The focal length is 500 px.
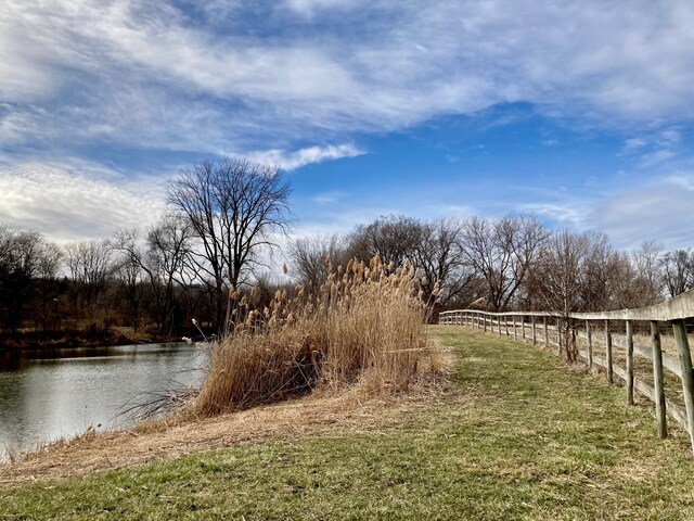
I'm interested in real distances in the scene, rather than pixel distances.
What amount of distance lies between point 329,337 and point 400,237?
3947 cm

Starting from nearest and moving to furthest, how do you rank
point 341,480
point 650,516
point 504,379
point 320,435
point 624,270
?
1. point 650,516
2. point 341,480
3. point 320,435
4. point 504,379
5. point 624,270

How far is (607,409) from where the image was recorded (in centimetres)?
545

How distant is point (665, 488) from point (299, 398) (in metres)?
5.47

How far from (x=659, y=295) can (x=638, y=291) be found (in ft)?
11.6

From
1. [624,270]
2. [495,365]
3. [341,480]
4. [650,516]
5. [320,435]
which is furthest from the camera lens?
[624,270]

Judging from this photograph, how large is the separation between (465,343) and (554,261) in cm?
417

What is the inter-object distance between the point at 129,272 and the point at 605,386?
50.7 m

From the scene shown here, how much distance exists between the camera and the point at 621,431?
4.54m

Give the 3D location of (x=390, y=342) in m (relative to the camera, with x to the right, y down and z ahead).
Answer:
(0.69, 1.28, 7.81)

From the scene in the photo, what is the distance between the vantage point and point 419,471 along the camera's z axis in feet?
11.8

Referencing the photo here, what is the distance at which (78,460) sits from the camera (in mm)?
5129

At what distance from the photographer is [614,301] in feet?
75.7

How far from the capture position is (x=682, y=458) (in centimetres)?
364

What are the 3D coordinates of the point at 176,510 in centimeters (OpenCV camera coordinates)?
(-105, 153, 307)

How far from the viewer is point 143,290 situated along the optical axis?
51438 mm

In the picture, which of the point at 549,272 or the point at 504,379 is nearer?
the point at 504,379

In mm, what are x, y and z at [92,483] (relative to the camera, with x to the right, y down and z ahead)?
(-1947, 1706, 3824)

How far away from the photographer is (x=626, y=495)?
305cm

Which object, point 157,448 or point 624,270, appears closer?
point 157,448

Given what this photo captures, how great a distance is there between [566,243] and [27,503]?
942 centimetres

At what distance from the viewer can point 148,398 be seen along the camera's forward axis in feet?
37.3

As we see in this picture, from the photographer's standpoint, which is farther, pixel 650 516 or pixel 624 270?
pixel 624 270
